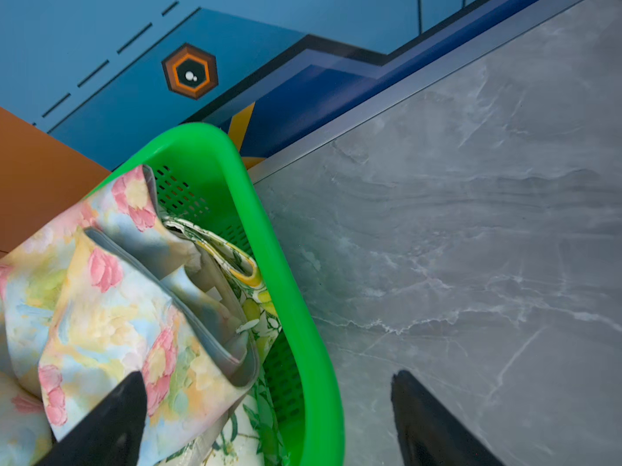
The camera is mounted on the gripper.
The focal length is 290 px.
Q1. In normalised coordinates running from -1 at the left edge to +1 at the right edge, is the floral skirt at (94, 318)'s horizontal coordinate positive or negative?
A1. Negative.

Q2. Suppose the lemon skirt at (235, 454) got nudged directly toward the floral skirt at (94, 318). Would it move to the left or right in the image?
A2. Left.

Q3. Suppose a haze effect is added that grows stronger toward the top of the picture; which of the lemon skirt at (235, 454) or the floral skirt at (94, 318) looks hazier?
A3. The floral skirt.

